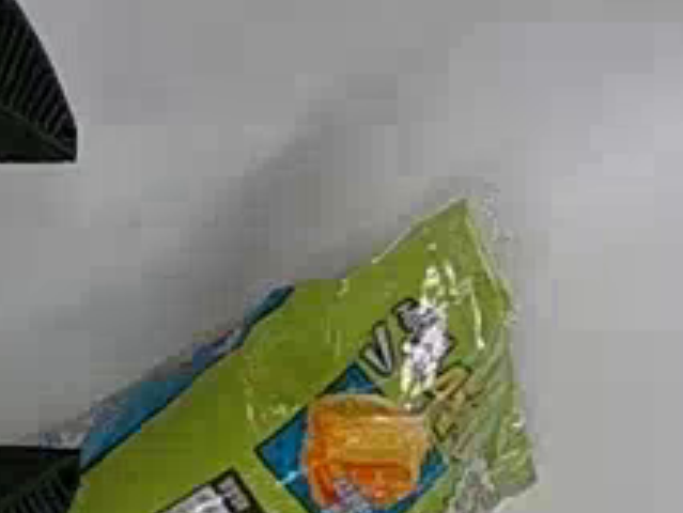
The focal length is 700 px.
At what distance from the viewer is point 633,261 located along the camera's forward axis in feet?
1.013

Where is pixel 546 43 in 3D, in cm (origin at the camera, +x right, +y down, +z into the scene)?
(7.5, -7.8, 26.2)

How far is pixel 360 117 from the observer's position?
251mm

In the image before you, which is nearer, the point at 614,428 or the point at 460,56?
the point at 460,56

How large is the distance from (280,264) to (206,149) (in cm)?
5.1

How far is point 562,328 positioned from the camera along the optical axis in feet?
1.018

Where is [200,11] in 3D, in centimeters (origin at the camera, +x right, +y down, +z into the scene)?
(-4.5, -7.8, 22.5)

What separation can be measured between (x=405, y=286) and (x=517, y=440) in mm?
109

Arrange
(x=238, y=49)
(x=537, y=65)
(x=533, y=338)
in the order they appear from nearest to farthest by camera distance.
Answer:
(x=238, y=49), (x=537, y=65), (x=533, y=338)

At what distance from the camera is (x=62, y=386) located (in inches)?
10.08

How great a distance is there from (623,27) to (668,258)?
0.105m

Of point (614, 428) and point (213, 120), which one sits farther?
point (614, 428)

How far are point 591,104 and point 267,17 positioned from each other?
0.130 m

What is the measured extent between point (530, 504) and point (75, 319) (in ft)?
0.779

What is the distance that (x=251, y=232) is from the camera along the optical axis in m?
0.253

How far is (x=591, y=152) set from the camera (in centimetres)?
28.4

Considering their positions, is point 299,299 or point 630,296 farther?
point 630,296

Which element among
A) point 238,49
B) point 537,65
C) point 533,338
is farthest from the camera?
point 533,338

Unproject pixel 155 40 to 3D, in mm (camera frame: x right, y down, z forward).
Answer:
(-59, -68, 223)

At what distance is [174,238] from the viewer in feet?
0.809

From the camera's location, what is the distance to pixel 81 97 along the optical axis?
22.4cm

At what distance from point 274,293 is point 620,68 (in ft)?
0.518

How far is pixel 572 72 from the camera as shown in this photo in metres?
0.269
